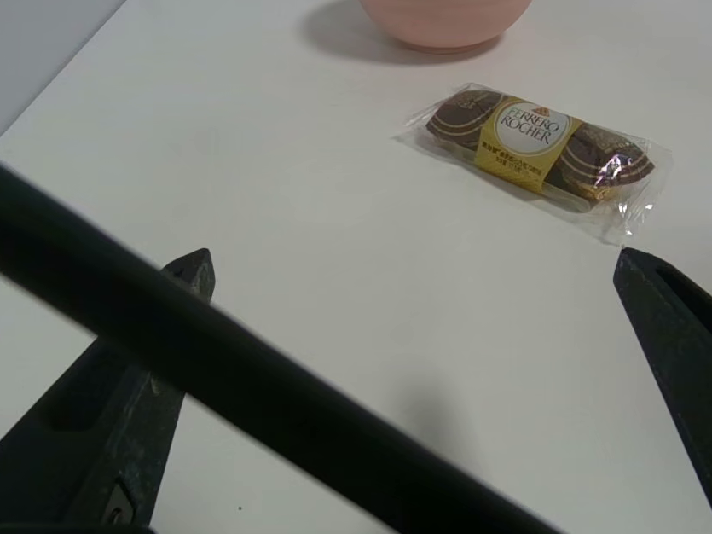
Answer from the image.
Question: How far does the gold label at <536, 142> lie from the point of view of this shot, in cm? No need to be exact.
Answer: approximately 27 cm

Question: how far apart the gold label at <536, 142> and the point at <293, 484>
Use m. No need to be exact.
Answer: approximately 0.19 m

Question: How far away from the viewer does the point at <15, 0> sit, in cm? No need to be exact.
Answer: approximately 37 cm

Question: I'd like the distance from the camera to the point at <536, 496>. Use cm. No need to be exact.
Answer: approximately 17 cm

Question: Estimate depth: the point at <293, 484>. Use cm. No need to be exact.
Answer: approximately 18 cm

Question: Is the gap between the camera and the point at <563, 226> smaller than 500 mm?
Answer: yep

